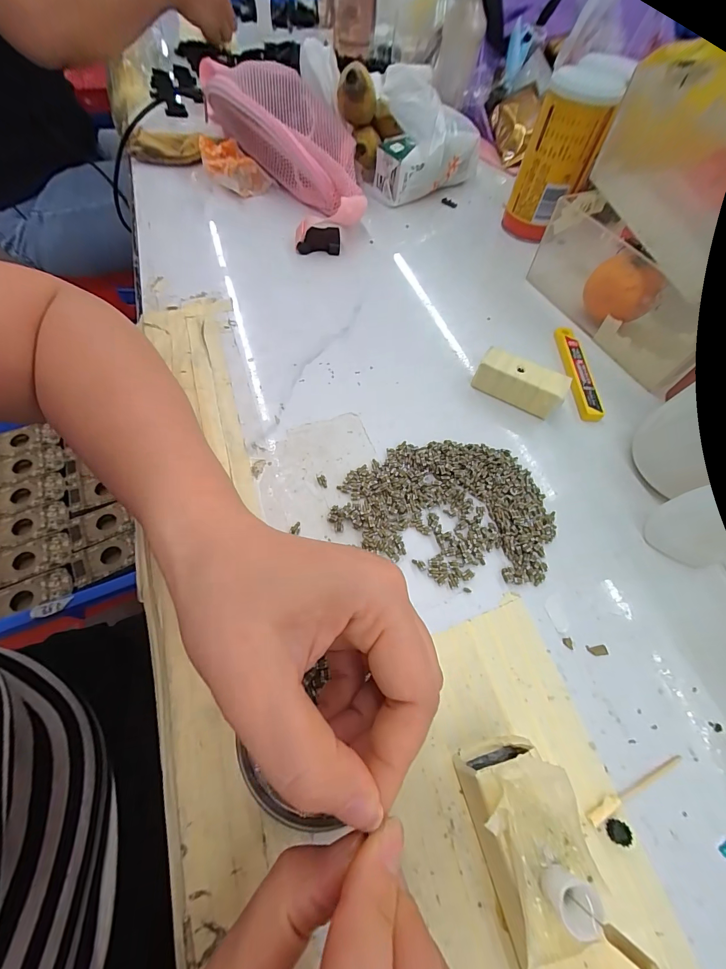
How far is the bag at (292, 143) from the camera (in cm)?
41.8
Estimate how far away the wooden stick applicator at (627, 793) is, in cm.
17.7
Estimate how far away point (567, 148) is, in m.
0.344
